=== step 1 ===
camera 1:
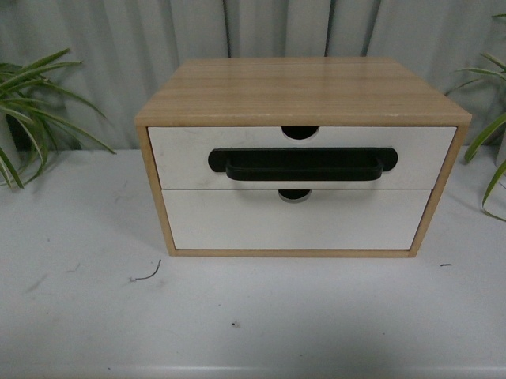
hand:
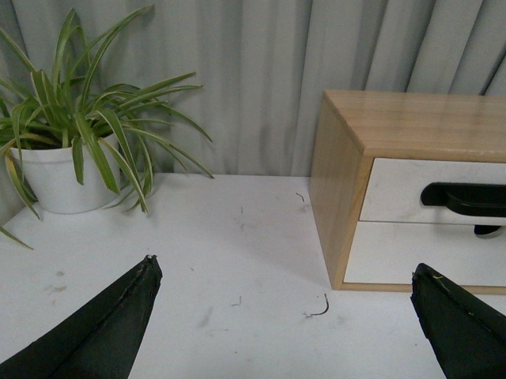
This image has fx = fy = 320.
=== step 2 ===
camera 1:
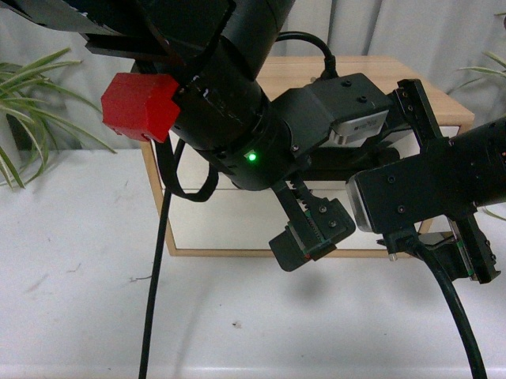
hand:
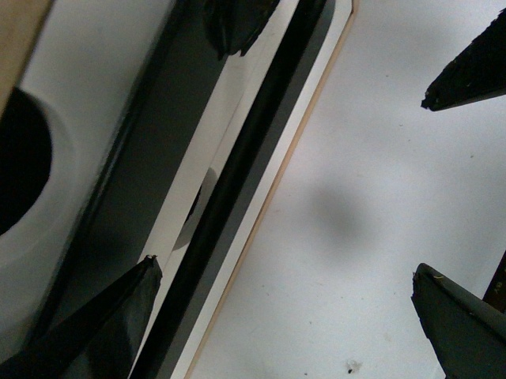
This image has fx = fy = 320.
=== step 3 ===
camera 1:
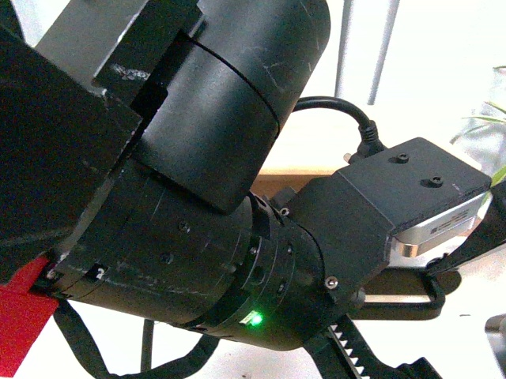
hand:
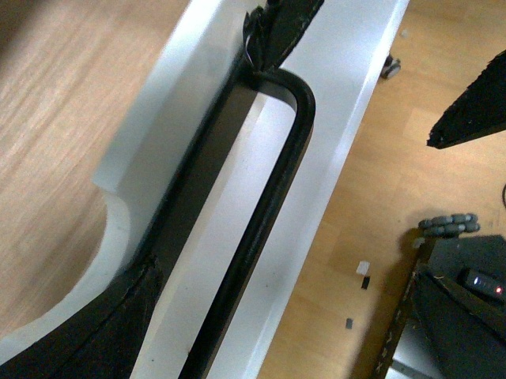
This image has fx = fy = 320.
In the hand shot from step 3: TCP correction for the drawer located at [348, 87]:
Right: 8.0cm and up: 0.9cm
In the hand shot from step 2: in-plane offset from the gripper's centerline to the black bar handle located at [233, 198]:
Left: 1.4cm and up: 2.8cm
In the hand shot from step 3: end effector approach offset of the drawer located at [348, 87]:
22.3cm
